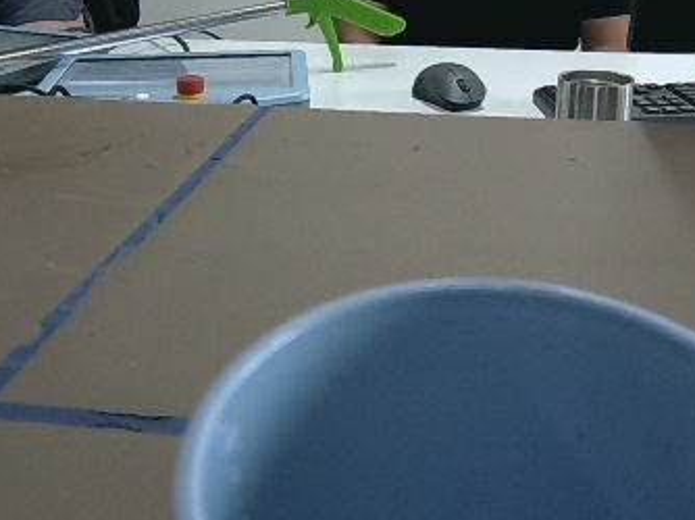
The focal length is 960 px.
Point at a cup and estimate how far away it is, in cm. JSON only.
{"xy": [587, 92], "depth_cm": 72.2}
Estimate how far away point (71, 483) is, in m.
0.304
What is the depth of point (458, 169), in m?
0.595
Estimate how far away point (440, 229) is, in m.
0.502
